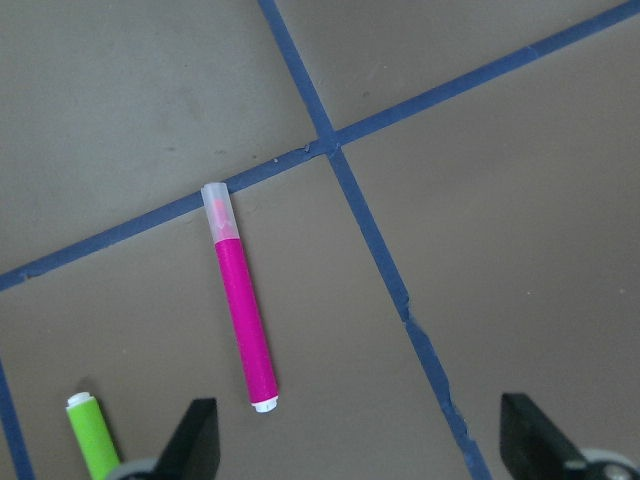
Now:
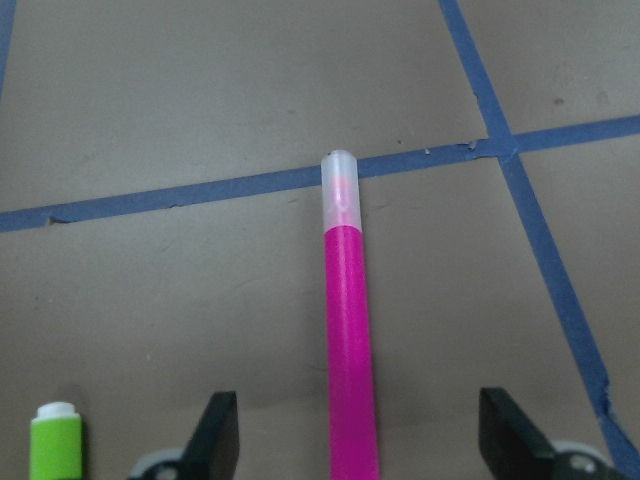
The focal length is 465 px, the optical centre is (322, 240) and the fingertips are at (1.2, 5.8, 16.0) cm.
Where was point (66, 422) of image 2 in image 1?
[88, 406]
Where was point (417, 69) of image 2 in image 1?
[257, 87]
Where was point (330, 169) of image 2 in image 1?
[207, 197]
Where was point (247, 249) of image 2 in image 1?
[167, 266]
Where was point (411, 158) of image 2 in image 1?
[265, 169]
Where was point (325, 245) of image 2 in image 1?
[217, 254]
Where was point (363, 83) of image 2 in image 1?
[218, 110]
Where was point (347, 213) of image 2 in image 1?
[226, 229]
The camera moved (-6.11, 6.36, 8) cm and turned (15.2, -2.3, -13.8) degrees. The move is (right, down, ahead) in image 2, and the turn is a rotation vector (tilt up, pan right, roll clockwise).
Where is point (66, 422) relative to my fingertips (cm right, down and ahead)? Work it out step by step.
Match in image 1: (88, 406)
Lens distortion: small
With the camera's turn undone = (88, 406) rotated by (-15.2, 2.3, 13.8) degrees = (32, 487)
Disparity in y = 487 - 422 = 65 px
Pixels from centre = 487 - 240 = 247 px
Depth = (focal length * move down - pixels from centre * move ahead) / disparity = (465 * 6.36 - 247 * 8) / 65 = (2957.4 - 1976) / 65 = 981.4 / 65 = 15.1 cm
Right of the camera = (x - centre x) * depth / focal length = (66 - 322) * 15.1 / 465 = -8.3 cm
Down from the camera = (y - centre y) * depth / focal length = (422 - 240) * 15.1 / 465 = 5.9 cm
From the fingertips = (right, down, depth) - fingertips = (-8.3, 5.9, 15.1) - (1.2, 5.8, 16.0) = (-9.5, 0.1, -0.9) cm
Between the fingers? no
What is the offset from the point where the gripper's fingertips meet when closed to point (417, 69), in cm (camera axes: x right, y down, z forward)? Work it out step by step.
Match in image 1: (257, 87)
Lens distortion: small
With the camera's turn undone = (257, 87) rotated by (-15.2, 2.3, 13.8) degrees = (301, 207)
Disparity in y = 207 - 69 = 138 px
Pixels from centre = 207 - 240 = -33 px
Depth = (focal length * move down - pixels from centre * move ahead) / disparity = (465 * 6.36 - (-33) * 8) / 138 = (2957.4 - (-264)) / 138 = 3221.4 / 138 = 23.3 cm
Right of the camera = (x - centre x) * depth / focal length = (417 - 322) * 23.3 / 465 = 4.8 cm
Down from the camera = (y - centre y) * depth / focal length = (69 - 240) * 23.3 / 465 = -8.6 cm
From the fingertips = (right, down, depth) - fingertips = (4.8, -8.6, 23.3) - (1.2, 5.8, 16.0) = (3.6, -14.4, 7.3) cm
Between the fingers? no
